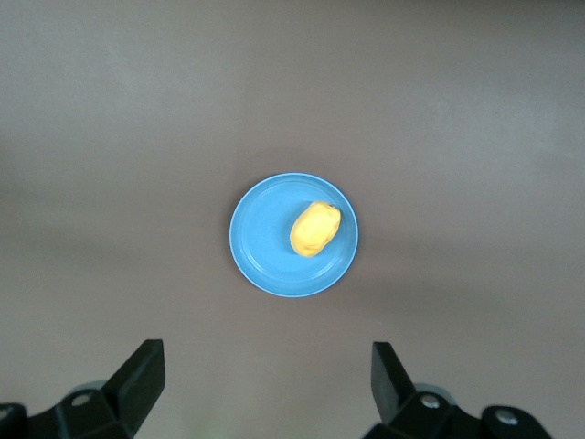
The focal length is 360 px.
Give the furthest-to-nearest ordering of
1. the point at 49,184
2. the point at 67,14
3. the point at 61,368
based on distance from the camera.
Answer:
the point at 61,368 → the point at 49,184 → the point at 67,14

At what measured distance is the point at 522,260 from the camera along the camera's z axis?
1.935 ft

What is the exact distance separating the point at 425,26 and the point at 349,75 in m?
0.131

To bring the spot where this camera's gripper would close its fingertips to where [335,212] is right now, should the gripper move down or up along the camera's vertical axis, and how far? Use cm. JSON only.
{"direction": "up", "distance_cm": 7.2}

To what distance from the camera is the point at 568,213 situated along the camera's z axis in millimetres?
577

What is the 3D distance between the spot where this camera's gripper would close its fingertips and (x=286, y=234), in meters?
0.403

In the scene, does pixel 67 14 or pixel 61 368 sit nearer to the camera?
pixel 67 14

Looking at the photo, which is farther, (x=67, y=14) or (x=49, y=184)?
(x=49, y=184)

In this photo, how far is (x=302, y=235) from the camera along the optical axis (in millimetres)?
526

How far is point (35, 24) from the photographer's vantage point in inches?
19.65

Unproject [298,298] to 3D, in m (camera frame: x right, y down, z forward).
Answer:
(0.006, 0.130, 0.591)

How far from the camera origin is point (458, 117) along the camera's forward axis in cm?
54.2

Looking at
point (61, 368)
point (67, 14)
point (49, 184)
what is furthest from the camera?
point (61, 368)

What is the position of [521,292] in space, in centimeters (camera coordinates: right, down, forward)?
(38.8, 12.2, 60.0)

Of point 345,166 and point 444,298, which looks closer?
point 345,166

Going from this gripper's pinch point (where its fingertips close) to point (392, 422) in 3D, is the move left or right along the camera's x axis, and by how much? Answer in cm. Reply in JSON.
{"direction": "right", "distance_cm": 3.8}

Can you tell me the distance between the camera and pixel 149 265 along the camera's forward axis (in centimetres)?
57.4

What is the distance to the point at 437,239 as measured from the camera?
578mm

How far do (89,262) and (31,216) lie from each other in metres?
0.112

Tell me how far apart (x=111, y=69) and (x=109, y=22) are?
0.064 meters

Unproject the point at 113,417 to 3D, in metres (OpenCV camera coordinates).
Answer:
(-0.054, 0.059, 0.105)

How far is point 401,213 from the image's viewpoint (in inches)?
22.38

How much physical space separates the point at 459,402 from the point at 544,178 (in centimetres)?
41.7

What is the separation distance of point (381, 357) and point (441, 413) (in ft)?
0.114

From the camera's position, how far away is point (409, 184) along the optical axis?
560mm

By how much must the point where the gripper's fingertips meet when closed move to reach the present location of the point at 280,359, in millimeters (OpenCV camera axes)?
(-15, 182, 449)

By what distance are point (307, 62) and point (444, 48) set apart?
20.5cm
